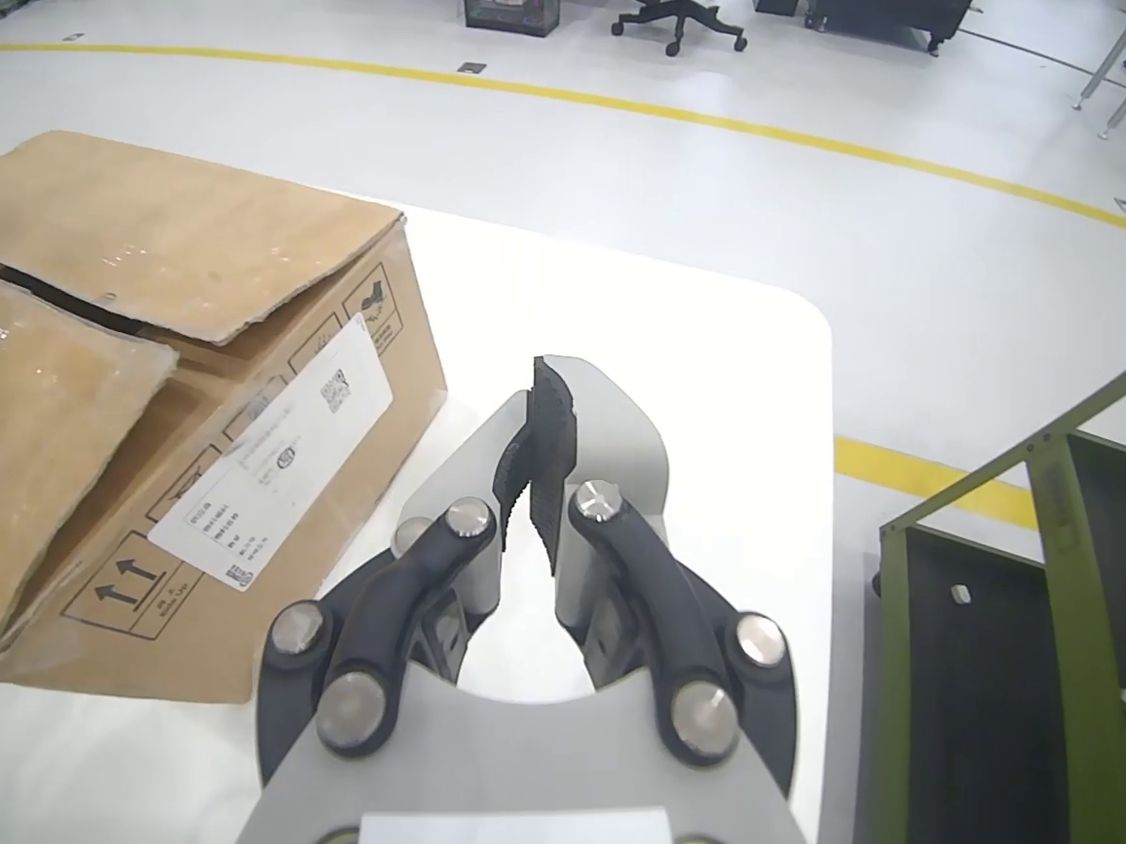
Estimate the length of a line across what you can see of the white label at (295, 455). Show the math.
True size: about 12.7 cm
Edges: (192, 566), (381, 364)
Apparent size = sqrt((381 - 192)^2 + (566 - 364)^2) = 277 px
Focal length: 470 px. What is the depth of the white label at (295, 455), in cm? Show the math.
Distance from the camera = focal length * true size / apparent size = 470 * 12.7 / 277 = 21.5 cm
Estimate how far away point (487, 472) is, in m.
0.101
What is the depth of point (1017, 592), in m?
0.725
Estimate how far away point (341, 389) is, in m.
0.239
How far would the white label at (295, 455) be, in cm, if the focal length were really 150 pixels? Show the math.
Distance from the camera = focal length * true size / apparent size = 150 * 12.7 / 277 = 6.9 cm
